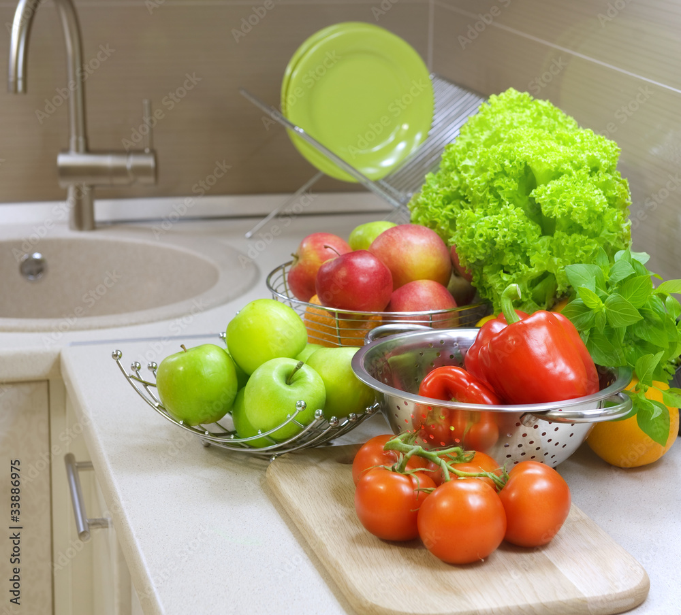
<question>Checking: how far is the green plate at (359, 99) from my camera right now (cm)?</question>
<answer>179.4</answer>
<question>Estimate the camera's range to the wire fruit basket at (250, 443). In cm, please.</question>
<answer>112.2</answer>
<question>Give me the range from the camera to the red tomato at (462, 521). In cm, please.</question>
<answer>93.0</answer>
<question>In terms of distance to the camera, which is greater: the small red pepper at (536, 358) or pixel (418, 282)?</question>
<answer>pixel (418, 282)</answer>
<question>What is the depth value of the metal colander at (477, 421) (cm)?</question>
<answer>100.8</answer>
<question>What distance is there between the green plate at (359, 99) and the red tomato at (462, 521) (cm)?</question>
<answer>98.5</answer>
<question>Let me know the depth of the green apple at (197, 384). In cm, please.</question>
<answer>110.1</answer>
